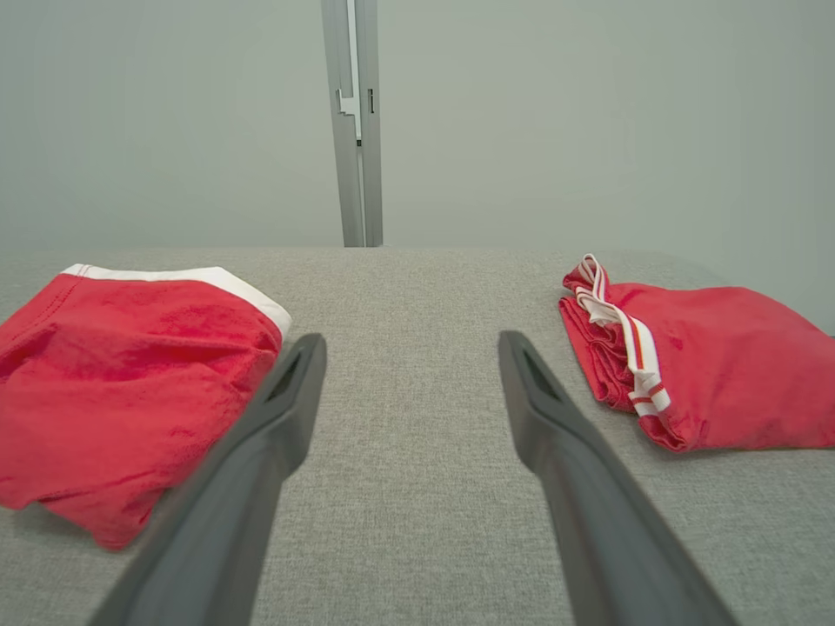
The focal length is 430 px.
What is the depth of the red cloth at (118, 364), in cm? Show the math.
True size ~ 14.9 cm
Opposite edges: (16, 508), (185, 270)
Size in the image = sqrt((185 - 16)**2 + (508 - 270)**2) = 292 px
Distance from the camera = focal length * true size / size in the image = 430 * 14.9 / 292 = 21.9 cm
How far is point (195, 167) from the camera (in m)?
0.738
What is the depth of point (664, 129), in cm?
66.4
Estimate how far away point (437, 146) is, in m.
0.708
